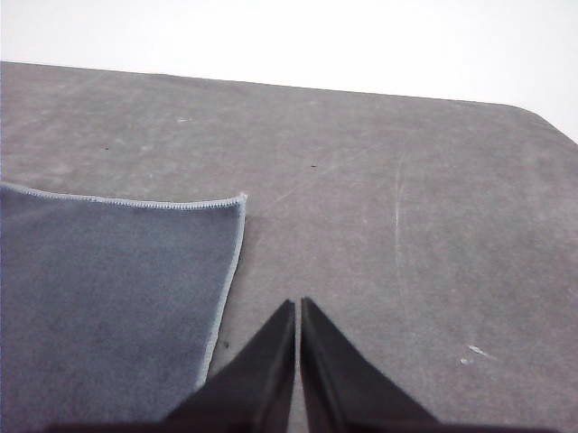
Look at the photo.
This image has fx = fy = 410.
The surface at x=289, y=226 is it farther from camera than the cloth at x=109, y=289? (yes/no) Yes
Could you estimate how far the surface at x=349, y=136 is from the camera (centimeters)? About 52.9 cm
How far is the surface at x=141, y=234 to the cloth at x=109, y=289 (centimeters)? About 6.1 cm
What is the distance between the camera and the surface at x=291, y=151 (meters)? About 0.480 m
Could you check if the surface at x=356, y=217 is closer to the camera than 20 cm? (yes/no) No
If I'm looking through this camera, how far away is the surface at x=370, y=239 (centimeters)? About 34.7 cm
